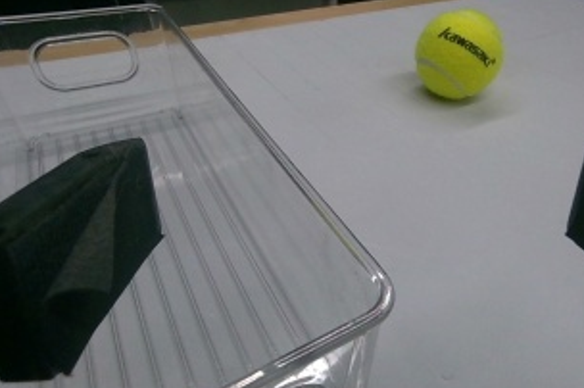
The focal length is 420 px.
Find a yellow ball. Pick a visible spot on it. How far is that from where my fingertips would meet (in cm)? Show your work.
Where the fingertips would meet: at (362, 160), depth ≈ 10.8 cm
Yellow ball: at (458, 50), depth ≈ 29.7 cm
Ahead = object depth - fingertip depth = 29.7 - 10.8 = 18.9 cm
Right of the fingertips ≈ 7.7 cm
Down from the fingertips ≈ -8.7 cm
Distance = √(ahead² + right² + down²) = √(18.9² + 7.7² + (-8.7)²) = 22.2 cm
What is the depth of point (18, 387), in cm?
14.4
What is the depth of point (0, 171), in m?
0.234
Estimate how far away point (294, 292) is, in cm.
18.6
